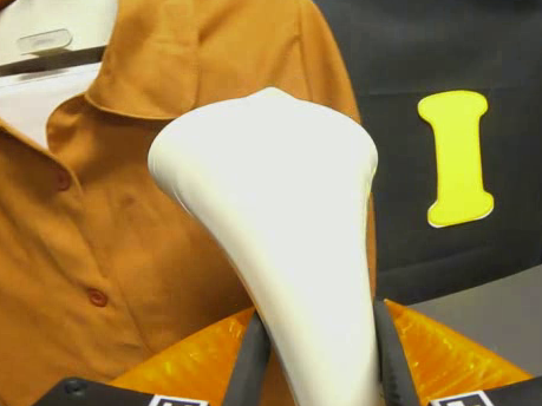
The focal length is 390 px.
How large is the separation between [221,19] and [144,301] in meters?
0.227

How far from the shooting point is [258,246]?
4.95 inches

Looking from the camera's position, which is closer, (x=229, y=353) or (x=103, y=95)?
(x=229, y=353)

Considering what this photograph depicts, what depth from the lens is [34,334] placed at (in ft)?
0.819

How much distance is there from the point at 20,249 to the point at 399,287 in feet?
2.477

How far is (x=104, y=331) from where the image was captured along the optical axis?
0.253m

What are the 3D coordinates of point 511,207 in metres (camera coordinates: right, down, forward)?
(0.582, 0.033, 0.817)

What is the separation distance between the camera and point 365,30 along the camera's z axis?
0.645m

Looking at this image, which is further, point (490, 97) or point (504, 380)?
point (490, 97)

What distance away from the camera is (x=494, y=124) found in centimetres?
74.9

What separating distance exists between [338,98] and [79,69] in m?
0.183

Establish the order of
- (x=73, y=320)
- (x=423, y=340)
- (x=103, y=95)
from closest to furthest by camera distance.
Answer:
(x=423, y=340)
(x=103, y=95)
(x=73, y=320)

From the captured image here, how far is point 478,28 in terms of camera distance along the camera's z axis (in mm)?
678

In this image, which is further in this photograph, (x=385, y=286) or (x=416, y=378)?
(x=385, y=286)

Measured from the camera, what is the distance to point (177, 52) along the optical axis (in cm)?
21.8

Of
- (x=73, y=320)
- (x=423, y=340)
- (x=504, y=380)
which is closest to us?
(x=504, y=380)

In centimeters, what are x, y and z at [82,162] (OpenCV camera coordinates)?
(-12.1, -2.5, 22.5)

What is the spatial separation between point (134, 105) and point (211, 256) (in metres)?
0.119

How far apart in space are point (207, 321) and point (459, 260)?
74.6 centimetres

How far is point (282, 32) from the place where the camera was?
0.800ft

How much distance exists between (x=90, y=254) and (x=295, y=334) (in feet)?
0.578

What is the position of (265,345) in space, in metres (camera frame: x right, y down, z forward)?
(-0.003, 0.055, 0.123)

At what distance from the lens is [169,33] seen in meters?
0.215
